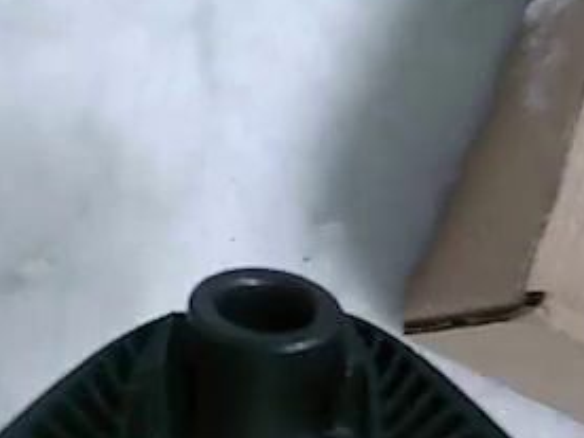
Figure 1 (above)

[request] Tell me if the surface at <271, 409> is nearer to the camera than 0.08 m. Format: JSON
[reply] {"result": false}
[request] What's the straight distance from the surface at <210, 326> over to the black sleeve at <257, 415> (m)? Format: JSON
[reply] {"result_m": 0.012}
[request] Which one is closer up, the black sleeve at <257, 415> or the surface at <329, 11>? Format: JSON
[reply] {"result": "black sleeve at <257, 415>"}
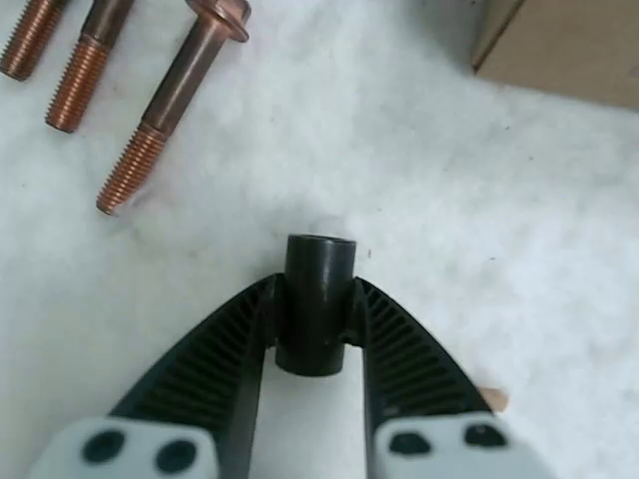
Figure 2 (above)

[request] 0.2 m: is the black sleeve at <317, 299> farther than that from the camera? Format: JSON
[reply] {"result": false}
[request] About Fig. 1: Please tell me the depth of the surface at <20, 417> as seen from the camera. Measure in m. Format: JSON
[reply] {"result_m": 0.104}
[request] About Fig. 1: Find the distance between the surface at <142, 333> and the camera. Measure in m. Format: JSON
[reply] {"result_m": 0.122}
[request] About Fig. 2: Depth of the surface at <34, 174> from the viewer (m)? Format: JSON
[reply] {"result_m": 0.138}
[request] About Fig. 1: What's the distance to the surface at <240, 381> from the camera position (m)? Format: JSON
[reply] {"result_m": 0.114}
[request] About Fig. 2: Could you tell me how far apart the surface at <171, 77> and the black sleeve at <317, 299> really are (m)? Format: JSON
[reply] {"result_m": 0.073}
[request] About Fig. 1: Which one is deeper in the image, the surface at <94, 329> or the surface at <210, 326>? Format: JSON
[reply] {"result": "surface at <94, 329>"}
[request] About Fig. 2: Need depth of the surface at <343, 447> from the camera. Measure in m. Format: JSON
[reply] {"result_m": 0.125}
